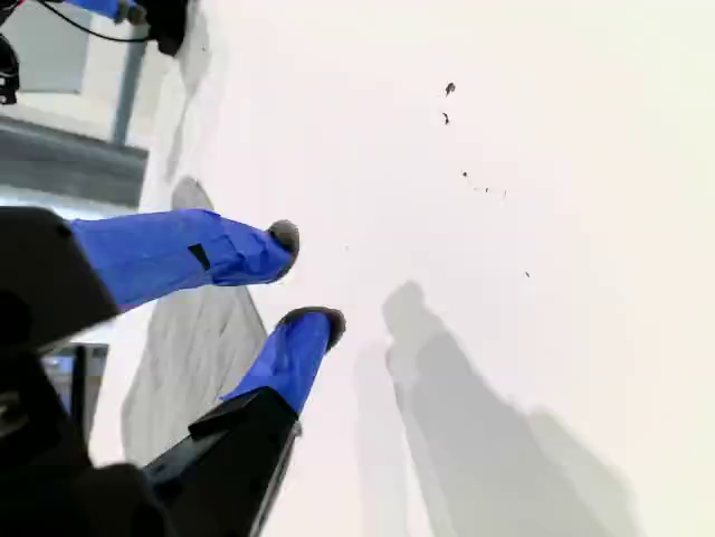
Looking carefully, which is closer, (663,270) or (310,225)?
(663,270)

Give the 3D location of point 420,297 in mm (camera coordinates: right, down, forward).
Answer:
(16, 8, 141)

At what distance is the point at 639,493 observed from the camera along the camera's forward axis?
85mm

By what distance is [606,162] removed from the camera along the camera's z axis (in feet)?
0.321

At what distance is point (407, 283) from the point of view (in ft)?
0.480

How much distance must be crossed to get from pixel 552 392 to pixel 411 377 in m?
0.045

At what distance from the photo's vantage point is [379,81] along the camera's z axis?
17.3cm

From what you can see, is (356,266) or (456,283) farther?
(356,266)

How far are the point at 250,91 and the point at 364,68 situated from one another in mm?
131

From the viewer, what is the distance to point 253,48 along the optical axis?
0.301m

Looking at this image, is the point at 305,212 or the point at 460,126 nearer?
the point at 460,126

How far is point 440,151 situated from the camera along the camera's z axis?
141mm

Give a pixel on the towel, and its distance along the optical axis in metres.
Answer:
(191, 348), 0.328 metres

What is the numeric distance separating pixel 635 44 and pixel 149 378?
1.398ft

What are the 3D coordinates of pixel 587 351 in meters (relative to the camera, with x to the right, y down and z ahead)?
(0.043, 0.016, 0.097)

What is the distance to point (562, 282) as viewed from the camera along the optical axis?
103mm

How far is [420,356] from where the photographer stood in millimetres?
137

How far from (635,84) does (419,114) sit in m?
0.067
